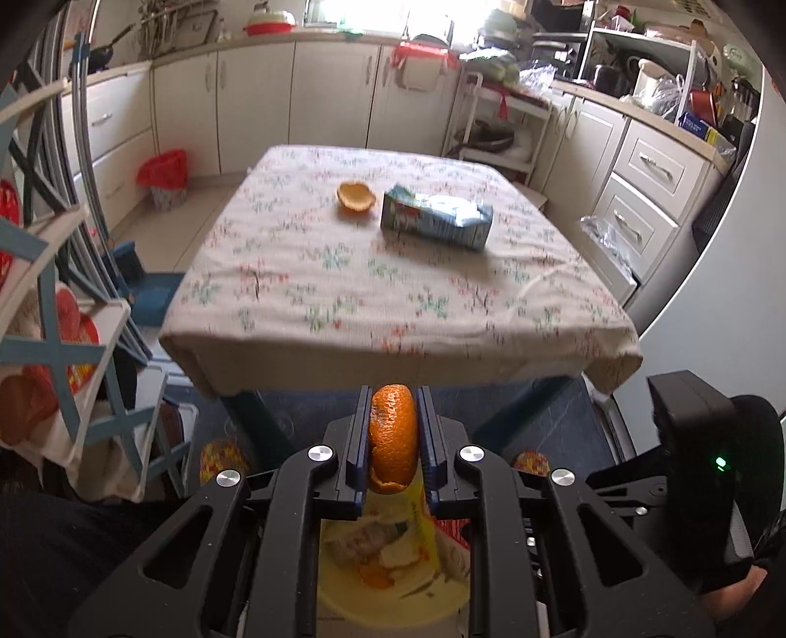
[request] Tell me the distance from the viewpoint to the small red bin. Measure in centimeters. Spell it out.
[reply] ninety-five centimetres
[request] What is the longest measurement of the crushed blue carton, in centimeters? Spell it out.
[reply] twelve centimetres
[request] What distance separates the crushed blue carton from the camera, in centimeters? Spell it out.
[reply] thirty-one centimetres
